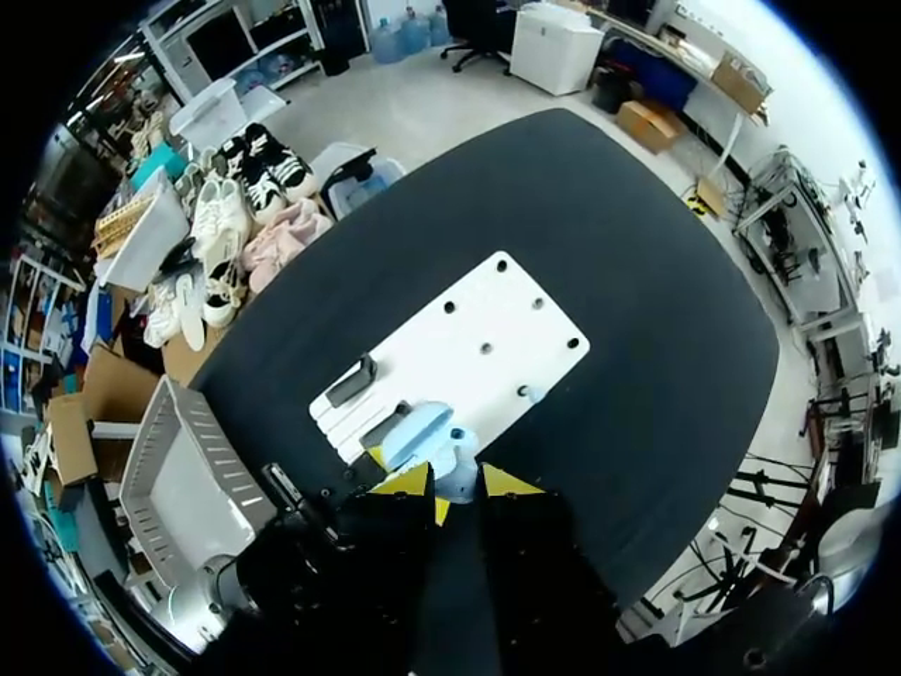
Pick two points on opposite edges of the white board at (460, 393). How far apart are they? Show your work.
Real size ≈ 16.0 cm
Edge pixels: (404, 323), (495, 437)
Size in the image = sqrt((495 - 404)^2 + (437 - 323)^2) = 146 px
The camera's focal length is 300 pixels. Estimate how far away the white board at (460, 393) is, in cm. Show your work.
Depth = focal length * real size / size in the image = 300 * 16.0 / 146 = 32.9 cm
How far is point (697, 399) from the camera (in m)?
0.32
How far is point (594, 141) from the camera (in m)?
0.40
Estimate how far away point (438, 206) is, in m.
0.37
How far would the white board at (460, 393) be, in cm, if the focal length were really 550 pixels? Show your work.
Depth = focal length * real size / size in the image = 550 * 16.0 / 146 = 60.3 cm
